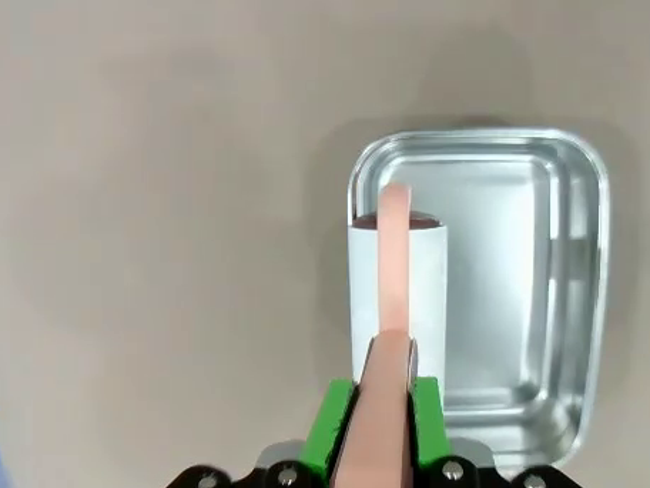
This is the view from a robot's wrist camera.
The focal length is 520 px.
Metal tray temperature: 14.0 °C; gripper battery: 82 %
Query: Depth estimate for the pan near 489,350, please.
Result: 30.2 cm
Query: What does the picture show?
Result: A gripper with green pads holds a pink-handled tool with a white cylinder, partly over a shiny metal tray.
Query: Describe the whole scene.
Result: A shiny, rounded rectangular metal tray sits on a plain beige surface. A black and green gripper at the bottom edge holds a pink handle attached to a white cylinder, which overlaps the tray's left side. The rest of the surface is mostly bare, with soft shadows and a bit of blue in the lower left corner.
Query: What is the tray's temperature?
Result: 14.0 °C
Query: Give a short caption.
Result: Gripper holding pink-handled roller over metal tray
